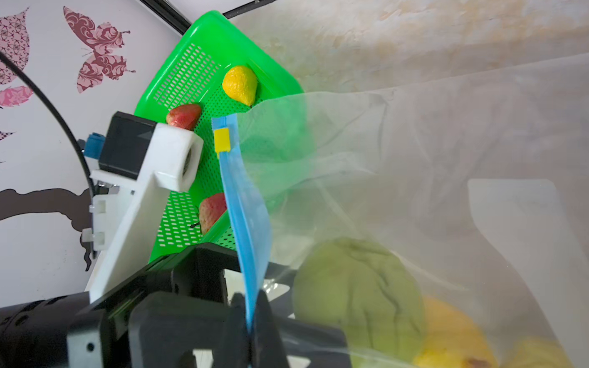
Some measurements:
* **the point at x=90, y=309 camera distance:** 10.9 centimetres.
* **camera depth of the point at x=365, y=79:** 34.4 centimetres.
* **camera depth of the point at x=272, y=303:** 17.3 centimetres.
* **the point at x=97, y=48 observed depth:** 57.1 centimetres.
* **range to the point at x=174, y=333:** 9.8 centimetres.
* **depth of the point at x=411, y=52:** 32.0 centimetres.
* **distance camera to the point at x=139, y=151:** 13.6 centimetres.
